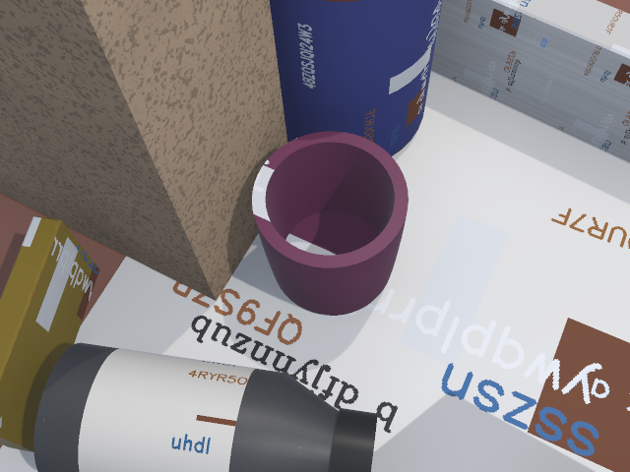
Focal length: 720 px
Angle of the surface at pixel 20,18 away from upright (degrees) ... 0
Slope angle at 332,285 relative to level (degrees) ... 88
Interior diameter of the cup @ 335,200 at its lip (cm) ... 4.6
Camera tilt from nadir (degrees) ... 26
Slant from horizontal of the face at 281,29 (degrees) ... 90
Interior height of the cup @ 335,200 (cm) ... 5.0
